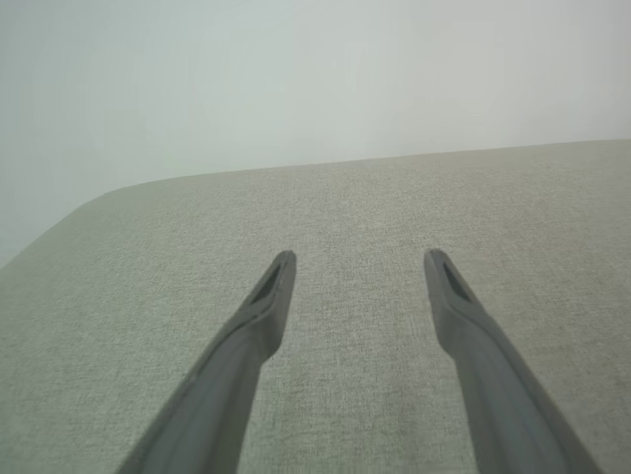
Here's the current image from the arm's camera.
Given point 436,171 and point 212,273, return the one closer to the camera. point 212,273
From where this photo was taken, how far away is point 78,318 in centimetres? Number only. 24
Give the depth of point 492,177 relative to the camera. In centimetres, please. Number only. 32
